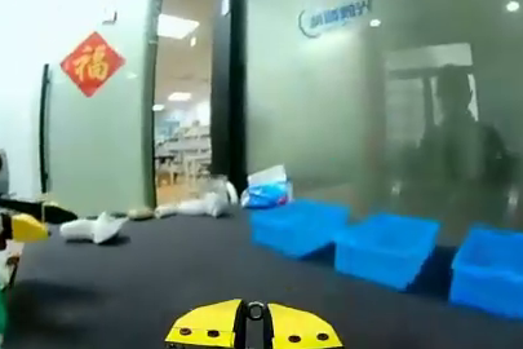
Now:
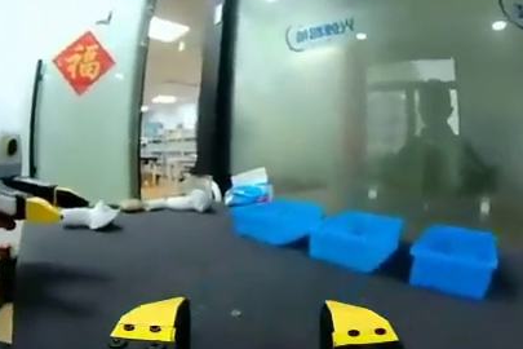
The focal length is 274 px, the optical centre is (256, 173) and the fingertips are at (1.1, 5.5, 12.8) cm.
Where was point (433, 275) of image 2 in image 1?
[475, 293]
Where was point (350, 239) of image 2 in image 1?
[380, 248]
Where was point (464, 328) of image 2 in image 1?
out of view
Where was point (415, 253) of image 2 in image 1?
[455, 267]
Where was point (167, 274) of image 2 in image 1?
[176, 291]
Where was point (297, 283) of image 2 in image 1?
[321, 301]
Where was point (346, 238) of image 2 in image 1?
[376, 247]
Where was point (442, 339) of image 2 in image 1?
out of view
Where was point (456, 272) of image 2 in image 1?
[501, 288]
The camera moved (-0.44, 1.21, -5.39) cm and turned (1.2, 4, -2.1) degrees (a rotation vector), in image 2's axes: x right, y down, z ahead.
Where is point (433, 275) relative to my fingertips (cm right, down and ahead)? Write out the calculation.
Match in image 1: (475, 293)
Lens distortion: too large to triangulate
Depth ≈ 27.5 cm
Right of the camera ≈ 22.2 cm
Down from the camera ≈ 12.8 cm
From the fingertips = (right, down, depth) - fingertips = (22.2, 12.8, 27.5) - (1.1, 5.5, 12.8) = (21.1, 7.3, 14.7) cm
Between the fingers? no
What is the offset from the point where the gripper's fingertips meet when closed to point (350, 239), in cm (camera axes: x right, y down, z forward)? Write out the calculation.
Match in image 1: (380, 248)
Lens distortion: too large to triangulate
Depth ≈ 36.3 cm
Right of the camera ≈ 13.2 cm
Down from the camera ≈ 9.3 cm
From the fingertips = (right, down, depth) - fingertips = (13.2, 9.3, 36.3) - (1.1, 5.5, 12.8) = (12.1, 3.8, 23.5) cm
Between the fingers? no
